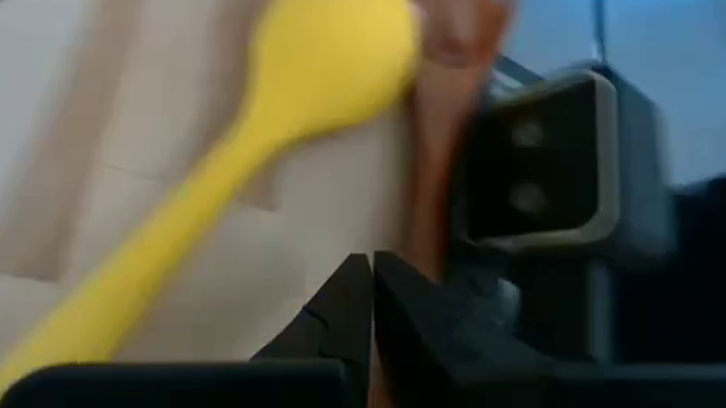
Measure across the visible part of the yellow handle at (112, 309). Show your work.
Actual size ≈ 1.3 cm
Edges: (85, 282), (130, 328)
Size in the image = sqrt((130 - 85)^2 + (328 - 282)^2) = 64 px
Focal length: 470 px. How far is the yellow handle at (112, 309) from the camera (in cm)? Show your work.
Depth = focal length * actual size / size in the image = 470 * 1.3 / 64 = 9.5 cm
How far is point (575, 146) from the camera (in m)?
0.111
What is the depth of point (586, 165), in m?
0.108
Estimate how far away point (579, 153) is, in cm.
11.0
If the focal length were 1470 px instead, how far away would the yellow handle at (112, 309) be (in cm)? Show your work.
Depth = focal length * actual size / size in the image = 1470 * 1.3 / 64 = 29.9 cm
